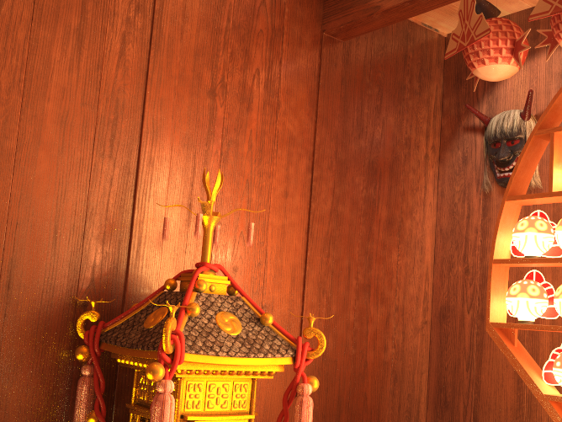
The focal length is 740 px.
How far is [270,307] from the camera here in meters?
2.97

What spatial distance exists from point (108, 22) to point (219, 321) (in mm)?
1132

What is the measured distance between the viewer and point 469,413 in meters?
3.31

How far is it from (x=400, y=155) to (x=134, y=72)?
4.58 ft

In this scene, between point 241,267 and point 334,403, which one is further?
point 334,403

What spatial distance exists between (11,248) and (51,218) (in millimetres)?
162

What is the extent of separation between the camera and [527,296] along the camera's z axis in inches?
97.2

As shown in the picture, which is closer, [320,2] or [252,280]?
[252,280]

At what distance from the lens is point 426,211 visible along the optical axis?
360 centimetres

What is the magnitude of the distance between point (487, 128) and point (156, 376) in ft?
6.78

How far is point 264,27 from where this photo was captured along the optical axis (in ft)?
10.0

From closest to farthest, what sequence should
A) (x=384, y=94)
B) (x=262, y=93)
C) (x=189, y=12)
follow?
(x=189, y=12), (x=262, y=93), (x=384, y=94)

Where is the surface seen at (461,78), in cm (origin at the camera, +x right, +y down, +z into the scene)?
(89, -65, 365)

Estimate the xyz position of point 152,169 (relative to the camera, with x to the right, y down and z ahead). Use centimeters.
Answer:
(-46, -15, 267)

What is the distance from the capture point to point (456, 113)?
3.64 metres

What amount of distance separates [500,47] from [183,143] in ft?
3.81

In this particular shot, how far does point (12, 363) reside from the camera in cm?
233

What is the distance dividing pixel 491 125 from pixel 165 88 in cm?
152

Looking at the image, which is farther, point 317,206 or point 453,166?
point 453,166

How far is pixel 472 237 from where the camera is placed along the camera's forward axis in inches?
136

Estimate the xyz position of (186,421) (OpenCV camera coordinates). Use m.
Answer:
(-0.28, 0.62, 2.19)

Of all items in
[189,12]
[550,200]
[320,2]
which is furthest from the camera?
[320,2]

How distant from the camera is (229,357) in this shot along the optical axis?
85.6 inches
